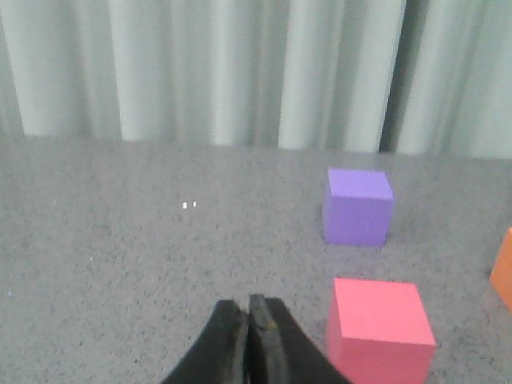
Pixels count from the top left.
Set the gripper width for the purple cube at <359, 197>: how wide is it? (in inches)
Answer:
~2.7 in
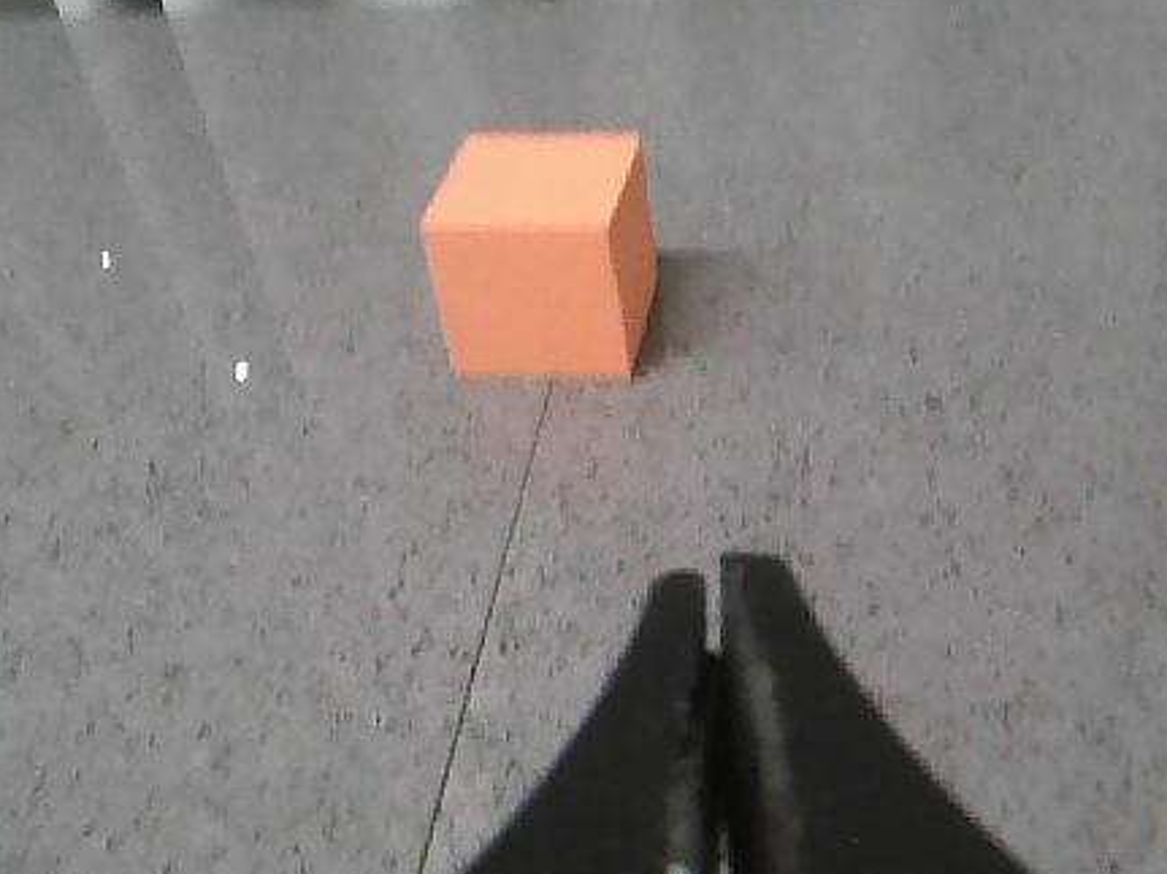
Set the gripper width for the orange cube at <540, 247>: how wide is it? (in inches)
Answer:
~3.1 in
